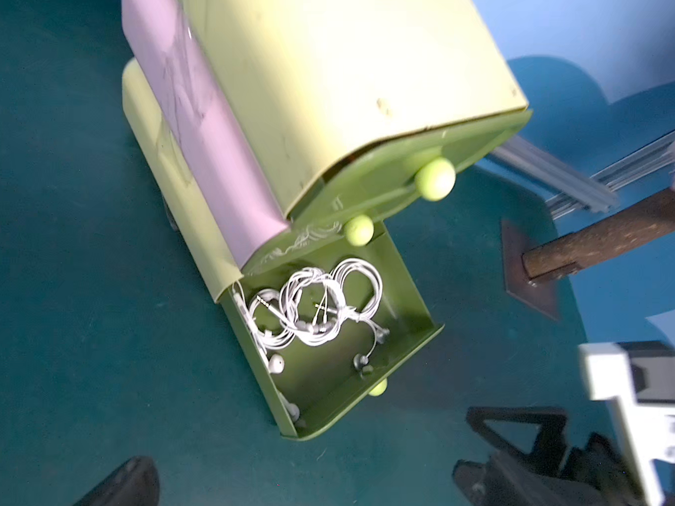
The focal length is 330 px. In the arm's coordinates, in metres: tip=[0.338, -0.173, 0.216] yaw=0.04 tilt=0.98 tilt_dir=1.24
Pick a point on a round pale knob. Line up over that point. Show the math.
Round pale knob: pixel (434, 177)
Spot straight below the gripper: (197, 428)
Offset right in the image ≈ 0.082 m
Offset up in the image ≈ 0.128 m
Image right, in the arm's axes = (cos(yaw), sin(yaw)) = (cos(0.04), sin(0.04)) = (0.999, 0.040)
Image up, in the arm's axes = (-sin(yaw), cos(yaw)) = (-0.040, 0.999)
Move = offset right · image right + offset up · image up = 0.082 · (0.999, 0.040) + 0.128 · (-0.040, 0.999) = (0.077, 0.131) m
New position = tip + move = (0.338, -0.173) + (0.077, 0.131) = (0.415, -0.042) m
Length of the move = √(0.077² + 0.131²) = 0.152 m
Lined up to begin with (within 0.02 m)? 0.152 ≥ 0.02, so no
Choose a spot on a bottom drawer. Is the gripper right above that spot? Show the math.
Bottom drawer: pixel (322, 384)
Spot straight below the gripper: (197, 428)
Offset right in the image ≈ 0.112 m
Offset up in the image ≈ 0.036 m
Image right, in the arm's axes = (cos(yaw), sin(yaw)) = (cos(0.04), sin(0.04)) = (0.999, 0.040)
Image up, in the arm's axes = (-sin(yaw), cos(yaw)) = (-0.040, 0.999)
Move = offset right · image right + offset up · image up = 0.112 · (0.999, 0.040) + 0.036 · (-0.040, 0.999) = (0.110, 0.040) m
New position = tip + move = (0.338, -0.173) + (0.110, 0.040) = (0.448, -0.133) m
Length of the move = √(0.110² + 0.040²) = 0.117 m
Lined up (within 0.02 m)? 0.117 ≥ 0.02, so no
